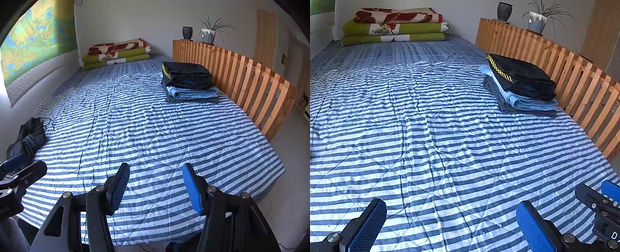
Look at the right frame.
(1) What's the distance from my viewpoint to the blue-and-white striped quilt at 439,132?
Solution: 46.2 cm
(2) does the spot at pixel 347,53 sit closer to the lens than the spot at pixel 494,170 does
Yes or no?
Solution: No
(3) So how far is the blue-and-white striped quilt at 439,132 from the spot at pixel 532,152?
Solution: 26.5 cm
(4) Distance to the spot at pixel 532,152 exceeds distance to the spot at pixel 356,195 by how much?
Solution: 19.5 cm
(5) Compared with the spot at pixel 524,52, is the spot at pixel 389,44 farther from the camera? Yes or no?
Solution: Yes
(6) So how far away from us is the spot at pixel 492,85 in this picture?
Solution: 68.4 cm
